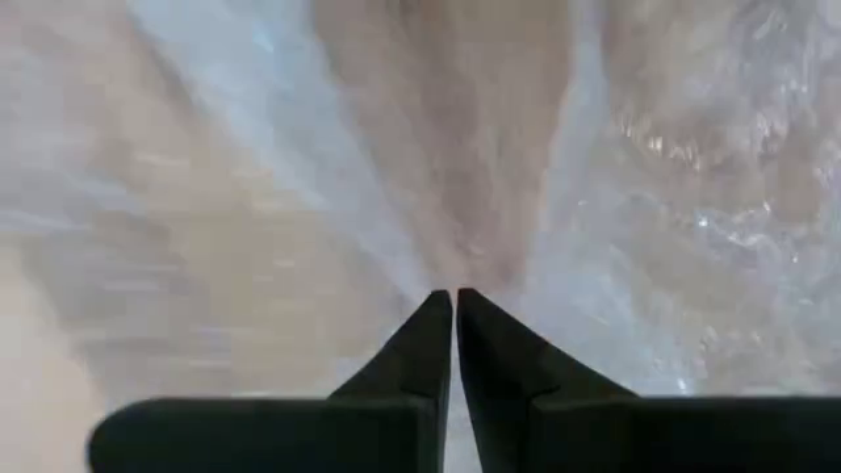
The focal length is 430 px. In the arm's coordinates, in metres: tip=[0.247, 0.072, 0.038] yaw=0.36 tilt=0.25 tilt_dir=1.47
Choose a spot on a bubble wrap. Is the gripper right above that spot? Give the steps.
Bubble wrap: pixel (459, 250)
Where the gripper would land: (432, 266)
Error right in the image ≈ 0.011 m
Error up in the image ≈ 0.006 m
Image right, in the arm's axes = (cos(yaw), sin(yaw)) = (cos(0.36), sin(0.36)) = (0.936, 0.352)
Image up, in the arm's axes = (-sin(yaw), cos(yaw)) = (-0.352, 0.936)
Move = error right × image right + error up × image up = 0.011 × (0.936, 0.352) + 0.006 × (-0.352, 0.936) = (0.008, 0.009) m
New position = tip + move = (0.247, 0.072) + (0.008, 0.009) = (0.255, 0.081) m
Distance to move = √(0.008² + 0.009²) = 0.012 m
Lined up (within 0.02 m)? 0.012 < 0.02, so yes
